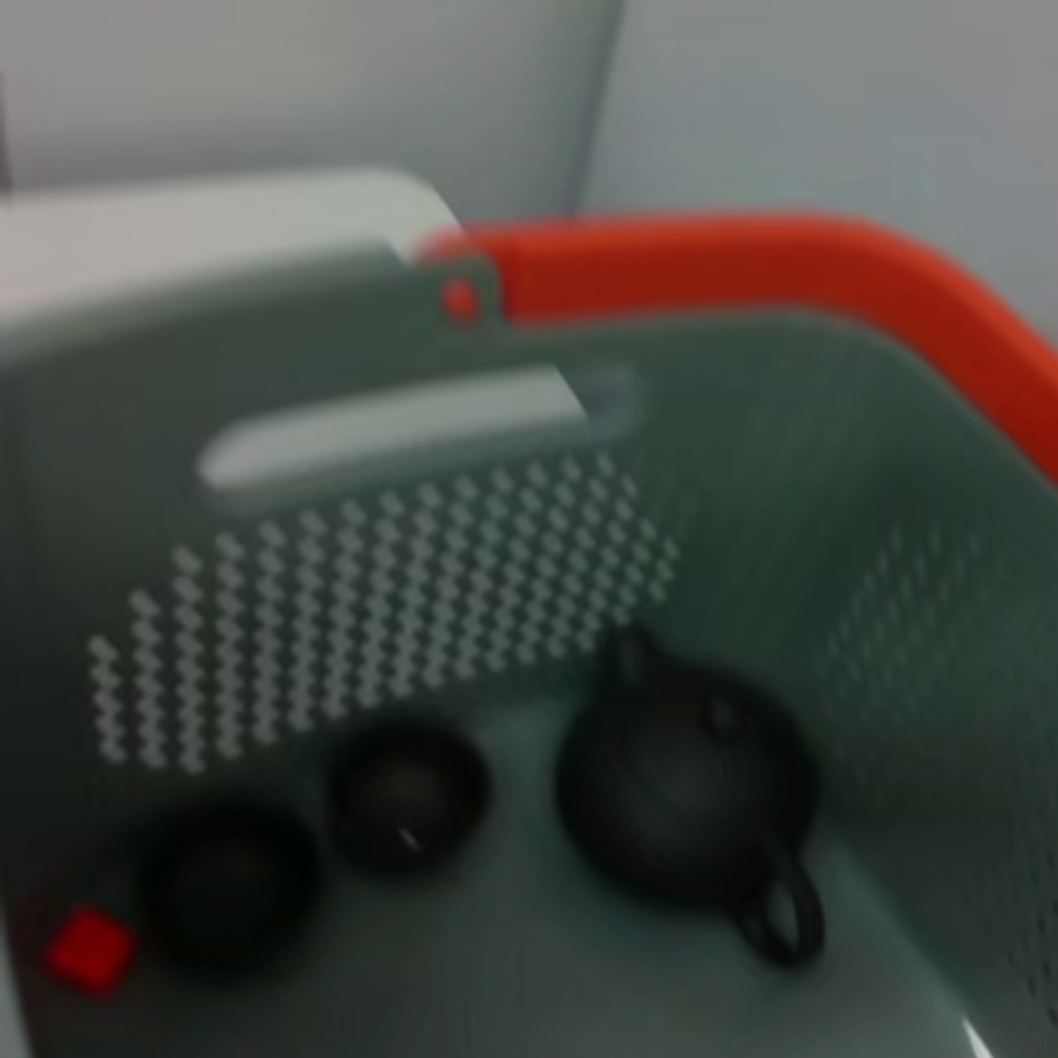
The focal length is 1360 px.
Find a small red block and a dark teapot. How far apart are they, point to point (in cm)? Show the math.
Small red block: pixel (88, 948), depth ≈ 35.6 cm
Dark teapot: pixel (687, 788), depth ≈ 39.2 cm
Offset across the image ≈ 15.7 cm
Depth offset = 39.2 − 35.6 = 3.6 cm
Total distance = √(offset across the image² + depth offset²) = √(15.7² + 3.6²) = 16.1 cm
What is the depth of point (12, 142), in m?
0.56
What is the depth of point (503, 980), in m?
0.39
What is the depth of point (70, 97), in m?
0.56
